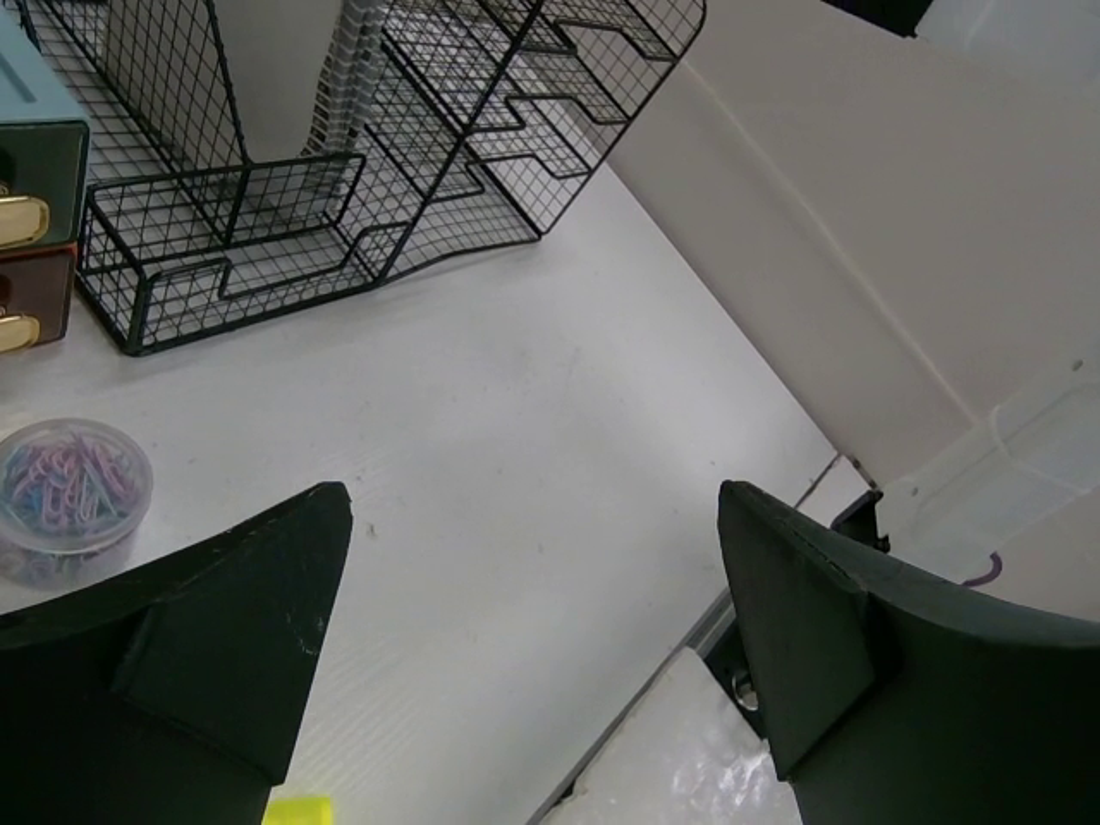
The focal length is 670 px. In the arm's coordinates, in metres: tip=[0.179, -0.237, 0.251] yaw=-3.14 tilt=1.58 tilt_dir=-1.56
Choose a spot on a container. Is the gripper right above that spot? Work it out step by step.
Container: at (74, 476)
Going straight down, the gripper lands at: (256, 745)
Offset right in the picture ≈ -0.109 m
Offset up in the picture ≈ 0.079 m
Picture right, in the arm's axes = (cos(yaw), sin(yaw)) = (cos(-3.14), sin(-3.14)) = (-1.000, -0.002)
Picture up, in the arm's axes = (-sin(yaw), cos(yaw)) = (0.002, -1.000)
Move = offset right × picture right + offset up × picture up = -0.109 × (-1.000, -0.002) + 0.079 × (0.002, -1.000) = (0.109, -0.079) m
Target = tip + move = (0.179, -0.237) + (0.109, -0.079) = (0.288, -0.316) m
Length of the move = √(0.109² + (-0.079)²) = 0.135 m
Lined up (within 0.02 m)? 0.135 ≥ 0.02, so no
